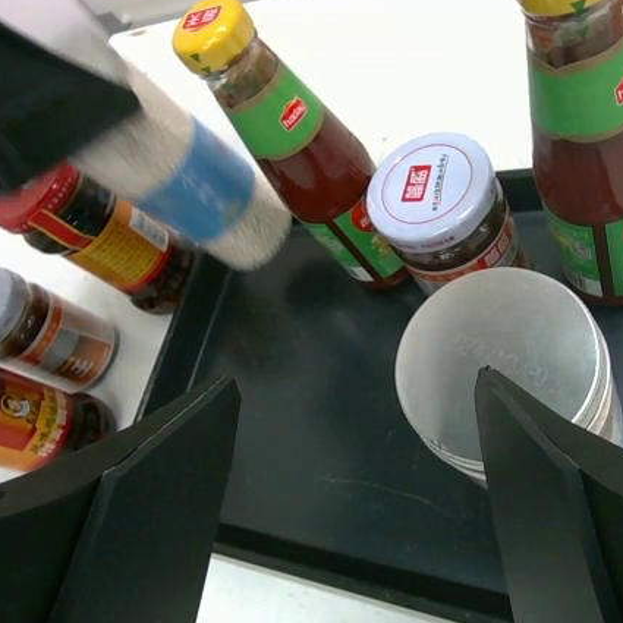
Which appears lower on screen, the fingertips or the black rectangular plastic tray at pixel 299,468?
the black rectangular plastic tray at pixel 299,468
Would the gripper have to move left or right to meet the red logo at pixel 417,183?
right
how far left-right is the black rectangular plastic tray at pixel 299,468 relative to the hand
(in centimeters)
3.8 to the left
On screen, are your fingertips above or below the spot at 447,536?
above
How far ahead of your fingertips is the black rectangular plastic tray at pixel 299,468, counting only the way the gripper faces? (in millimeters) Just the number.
66
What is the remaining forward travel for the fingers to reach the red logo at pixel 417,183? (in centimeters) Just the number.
13.5
